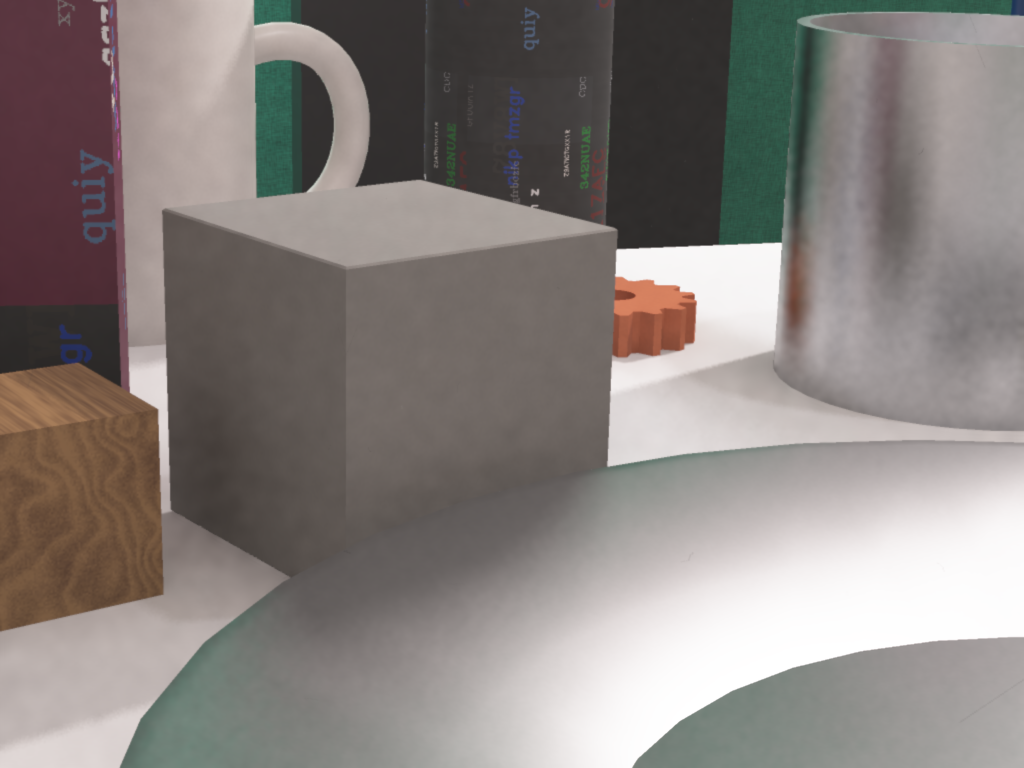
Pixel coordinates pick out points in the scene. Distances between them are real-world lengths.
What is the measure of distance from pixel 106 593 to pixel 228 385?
43mm

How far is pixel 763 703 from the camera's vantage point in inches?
10.36

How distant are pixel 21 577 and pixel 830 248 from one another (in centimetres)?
20.6

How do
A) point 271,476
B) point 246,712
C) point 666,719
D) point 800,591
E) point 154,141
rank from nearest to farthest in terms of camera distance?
point 246,712, point 666,719, point 800,591, point 271,476, point 154,141

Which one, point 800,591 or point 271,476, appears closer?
point 800,591

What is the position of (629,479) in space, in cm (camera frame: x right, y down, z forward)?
(2.0, 1.6, 31.4)

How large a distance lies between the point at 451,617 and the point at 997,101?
0.190m

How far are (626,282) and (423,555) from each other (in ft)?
0.728

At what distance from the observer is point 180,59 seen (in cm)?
44.3

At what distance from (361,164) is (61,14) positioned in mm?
195

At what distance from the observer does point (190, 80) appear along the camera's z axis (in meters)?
0.446

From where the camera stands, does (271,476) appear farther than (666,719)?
Yes

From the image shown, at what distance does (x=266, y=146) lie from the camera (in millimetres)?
2748

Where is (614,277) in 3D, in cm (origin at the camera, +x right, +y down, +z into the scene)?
(1.8, -1.9, 32.4)

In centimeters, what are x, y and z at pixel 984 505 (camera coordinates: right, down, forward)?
(8.3, 2.1, 31.8)

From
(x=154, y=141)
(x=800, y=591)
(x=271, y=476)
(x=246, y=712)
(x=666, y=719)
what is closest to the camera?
(x=246, y=712)

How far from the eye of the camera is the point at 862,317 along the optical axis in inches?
16.23

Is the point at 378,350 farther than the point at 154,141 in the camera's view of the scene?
No

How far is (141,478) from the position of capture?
29.8 centimetres

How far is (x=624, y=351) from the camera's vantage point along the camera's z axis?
458 mm

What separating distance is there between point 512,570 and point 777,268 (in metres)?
0.301

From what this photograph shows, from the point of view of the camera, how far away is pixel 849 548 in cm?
30.4

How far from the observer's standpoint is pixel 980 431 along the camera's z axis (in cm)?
40.6
